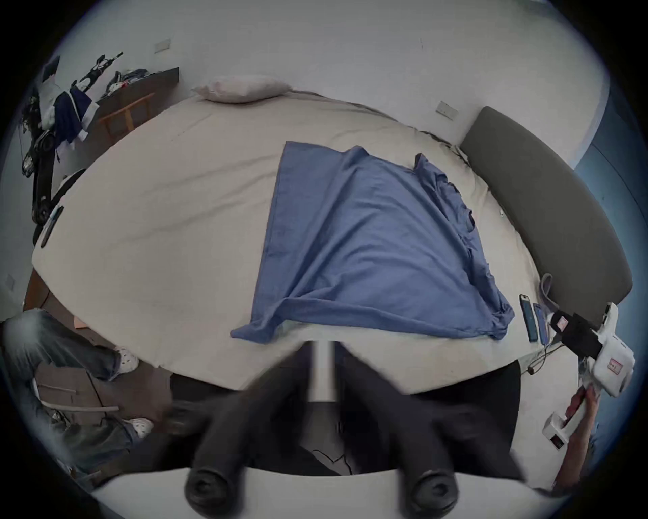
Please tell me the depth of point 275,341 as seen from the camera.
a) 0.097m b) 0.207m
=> b) 0.207m
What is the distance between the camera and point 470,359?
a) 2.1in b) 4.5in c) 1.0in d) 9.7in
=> d) 9.7in
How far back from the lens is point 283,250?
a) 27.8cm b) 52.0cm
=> a) 27.8cm
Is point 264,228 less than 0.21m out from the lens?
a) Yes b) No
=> b) No
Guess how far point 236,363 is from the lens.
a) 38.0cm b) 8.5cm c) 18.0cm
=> c) 18.0cm
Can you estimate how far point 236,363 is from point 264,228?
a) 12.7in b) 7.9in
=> b) 7.9in
